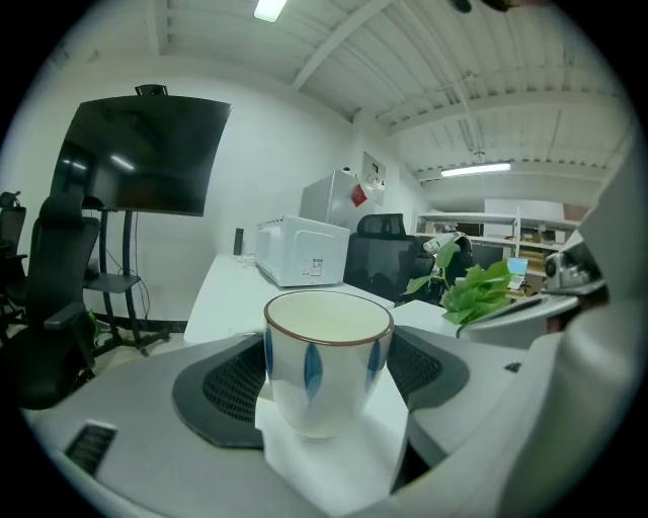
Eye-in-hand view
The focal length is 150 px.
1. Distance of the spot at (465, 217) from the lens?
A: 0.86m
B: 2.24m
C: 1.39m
B
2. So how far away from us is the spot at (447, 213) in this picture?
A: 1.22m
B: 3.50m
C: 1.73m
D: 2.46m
D
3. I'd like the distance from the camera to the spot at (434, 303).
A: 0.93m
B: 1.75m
B
